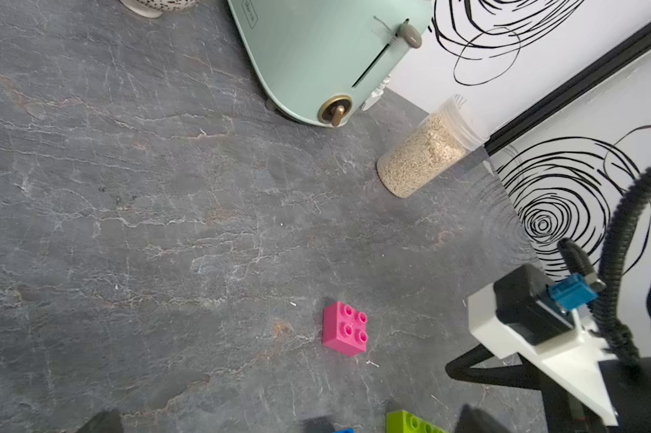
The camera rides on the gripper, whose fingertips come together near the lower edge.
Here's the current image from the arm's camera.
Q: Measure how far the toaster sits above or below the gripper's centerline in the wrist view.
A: 9.0 centimeters up
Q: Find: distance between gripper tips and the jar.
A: 40.1 centimeters
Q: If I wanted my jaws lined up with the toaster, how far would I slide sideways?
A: 2.3 centimeters right
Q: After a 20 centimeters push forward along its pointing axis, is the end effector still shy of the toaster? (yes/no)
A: Yes
